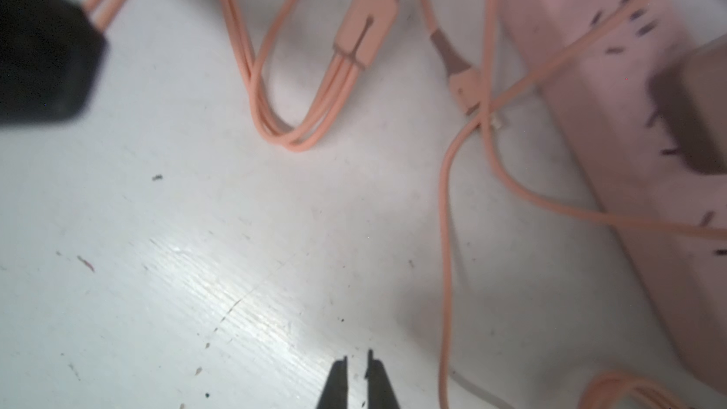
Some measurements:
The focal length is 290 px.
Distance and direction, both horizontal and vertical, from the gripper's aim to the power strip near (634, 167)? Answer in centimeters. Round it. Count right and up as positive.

(11, 5)

